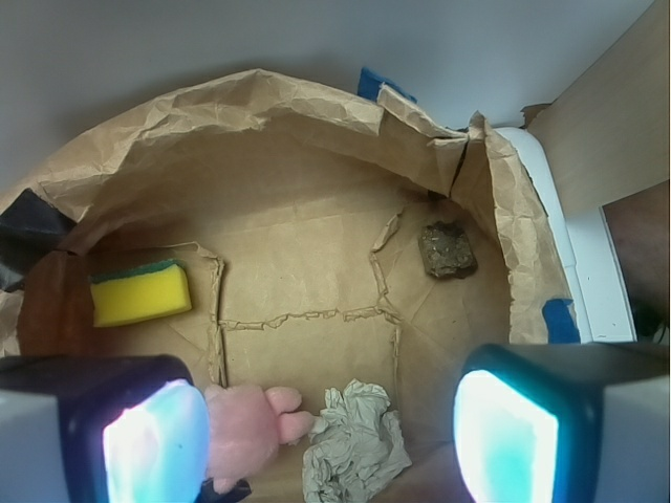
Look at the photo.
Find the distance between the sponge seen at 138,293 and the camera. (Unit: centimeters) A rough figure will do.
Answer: approx. 19 centimeters
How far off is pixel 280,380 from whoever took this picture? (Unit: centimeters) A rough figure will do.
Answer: approx. 21 centimeters
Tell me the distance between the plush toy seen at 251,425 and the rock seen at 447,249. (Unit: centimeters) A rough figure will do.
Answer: approx. 14 centimeters
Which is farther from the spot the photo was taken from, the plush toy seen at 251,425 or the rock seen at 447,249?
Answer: the rock
